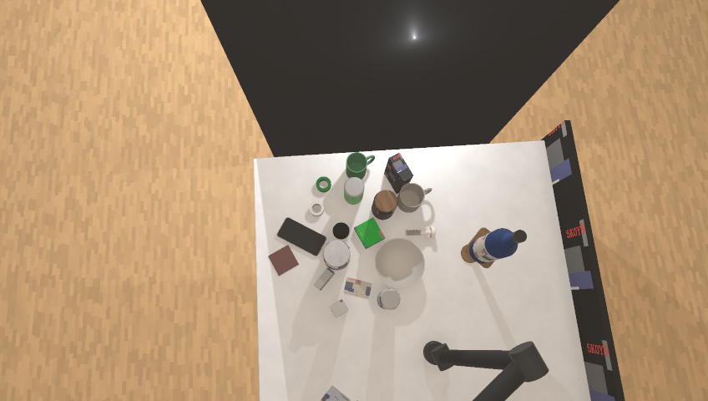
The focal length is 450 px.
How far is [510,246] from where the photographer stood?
1.109 meters

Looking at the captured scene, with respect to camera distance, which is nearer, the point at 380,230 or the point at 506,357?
the point at 506,357

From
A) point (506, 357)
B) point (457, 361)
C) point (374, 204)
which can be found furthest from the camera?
point (374, 204)

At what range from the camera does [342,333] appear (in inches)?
56.78

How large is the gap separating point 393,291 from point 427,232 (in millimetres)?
261

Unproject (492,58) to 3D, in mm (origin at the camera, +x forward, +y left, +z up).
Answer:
(1428, -442, 453)

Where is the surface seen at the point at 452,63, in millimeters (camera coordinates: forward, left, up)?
(1440, -317, 441)

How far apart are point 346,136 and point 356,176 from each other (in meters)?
0.536

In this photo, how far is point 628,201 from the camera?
2300 mm

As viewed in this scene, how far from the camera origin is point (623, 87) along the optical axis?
2447 millimetres

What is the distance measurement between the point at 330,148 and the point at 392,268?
83.6 centimetres

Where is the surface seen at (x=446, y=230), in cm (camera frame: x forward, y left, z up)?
(152.7, -31.6, -10.1)

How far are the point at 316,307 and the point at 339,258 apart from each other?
19.6cm

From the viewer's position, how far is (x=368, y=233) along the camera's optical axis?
1.492 m

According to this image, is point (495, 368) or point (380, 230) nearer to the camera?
point (495, 368)

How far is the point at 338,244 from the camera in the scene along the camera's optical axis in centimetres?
140.4

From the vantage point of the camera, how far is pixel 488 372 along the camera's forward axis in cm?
142.7

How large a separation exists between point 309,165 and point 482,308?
758 millimetres

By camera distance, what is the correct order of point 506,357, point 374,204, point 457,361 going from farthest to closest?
point 374,204
point 457,361
point 506,357

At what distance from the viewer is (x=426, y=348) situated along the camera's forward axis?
140.6 centimetres

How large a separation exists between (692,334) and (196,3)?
3086mm

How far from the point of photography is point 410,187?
1.517m
